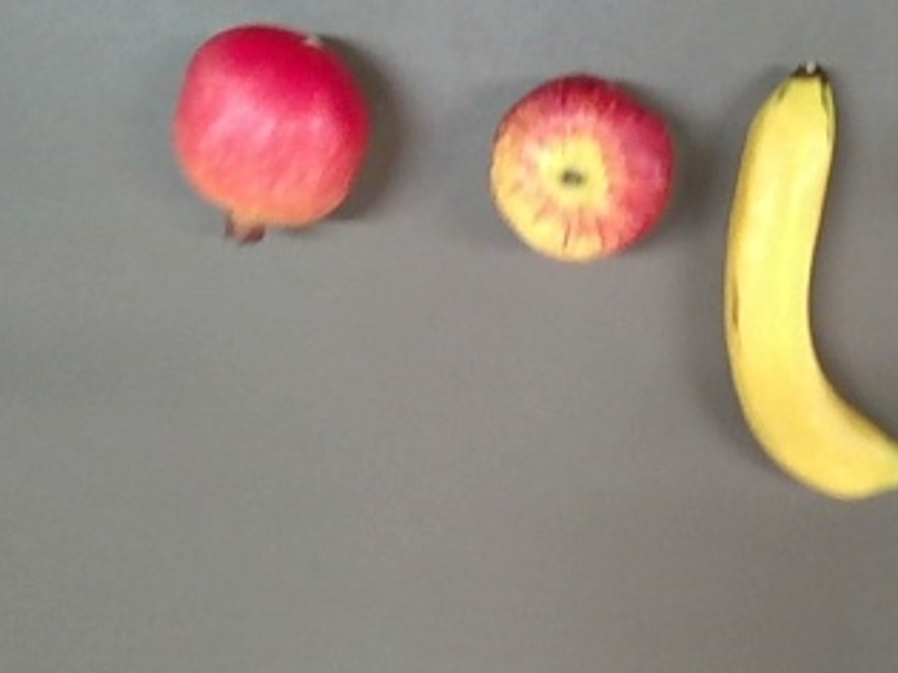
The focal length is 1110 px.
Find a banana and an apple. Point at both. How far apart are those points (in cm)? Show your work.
Banana: pixel (791, 326), depth ≈ 46.1 cm
Apple: pixel (582, 166), depth ≈ 42.1 cm
Difference across the image ≈ 10.3 cm
Depth difference = 46.1 - 42.1 = 4.0 cm
Total distance = sqrt(difference across the image^2 + depth difference^2) = sqrt(10.3^2 + 4.0^2) = 11.0 cm
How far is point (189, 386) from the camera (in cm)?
52.9
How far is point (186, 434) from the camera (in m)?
0.536
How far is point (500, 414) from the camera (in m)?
0.521
